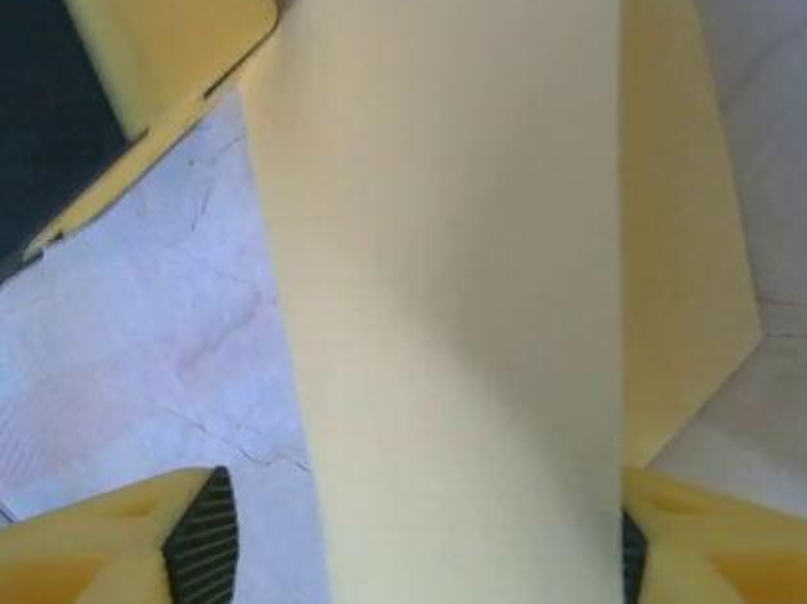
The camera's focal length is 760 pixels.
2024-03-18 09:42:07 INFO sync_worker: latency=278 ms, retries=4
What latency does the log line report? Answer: The log line reports a latency of 278 ms.
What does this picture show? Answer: A gripper with yellow fingers and dark ribbed tips is around a pale yellow, flat-sided object above a light, marbled surface with thin cracks or veins.
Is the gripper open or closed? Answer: The gripper is open, with its fingers apart on either side of a pale yellow object.
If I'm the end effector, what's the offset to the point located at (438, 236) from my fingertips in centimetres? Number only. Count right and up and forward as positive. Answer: [+0.6, +1.4, +4.5]
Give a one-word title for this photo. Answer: Gripper
